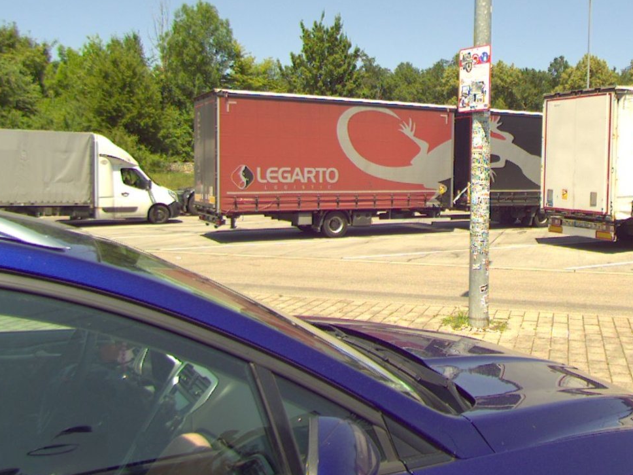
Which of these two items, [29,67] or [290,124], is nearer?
[290,124]

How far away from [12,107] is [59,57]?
853 centimetres

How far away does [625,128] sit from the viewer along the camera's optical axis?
593 inches

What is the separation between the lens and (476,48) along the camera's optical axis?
6248 millimetres

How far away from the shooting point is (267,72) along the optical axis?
46.1 meters

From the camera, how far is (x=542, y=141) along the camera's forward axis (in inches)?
668

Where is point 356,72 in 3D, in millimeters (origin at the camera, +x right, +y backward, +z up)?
(2928, -45672, 11375)

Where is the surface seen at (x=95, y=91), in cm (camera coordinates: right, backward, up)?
(-1239, -3797, 798)

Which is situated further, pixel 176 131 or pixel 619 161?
pixel 176 131

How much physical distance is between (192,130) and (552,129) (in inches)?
413

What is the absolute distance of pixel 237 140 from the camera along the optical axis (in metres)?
17.8

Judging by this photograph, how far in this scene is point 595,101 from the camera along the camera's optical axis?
49.9 ft

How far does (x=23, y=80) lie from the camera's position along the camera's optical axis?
42.3 metres

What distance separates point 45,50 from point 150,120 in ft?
45.7

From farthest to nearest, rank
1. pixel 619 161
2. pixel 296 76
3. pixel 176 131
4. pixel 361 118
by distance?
1. pixel 296 76
2. pixel 176 131
3. pixel 361 118
4. pixel 619 161

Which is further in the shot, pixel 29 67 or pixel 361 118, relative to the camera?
pixel 29 67

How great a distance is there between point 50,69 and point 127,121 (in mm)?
11431

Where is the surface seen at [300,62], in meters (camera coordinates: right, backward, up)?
(-1.02, -43.56, 11.39)

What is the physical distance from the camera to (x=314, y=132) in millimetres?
18704

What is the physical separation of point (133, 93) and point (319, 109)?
2223cm

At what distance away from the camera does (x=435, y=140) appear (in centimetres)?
2040

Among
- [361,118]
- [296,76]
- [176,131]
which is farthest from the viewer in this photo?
[296,76]

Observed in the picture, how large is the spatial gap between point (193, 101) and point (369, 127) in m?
5.25
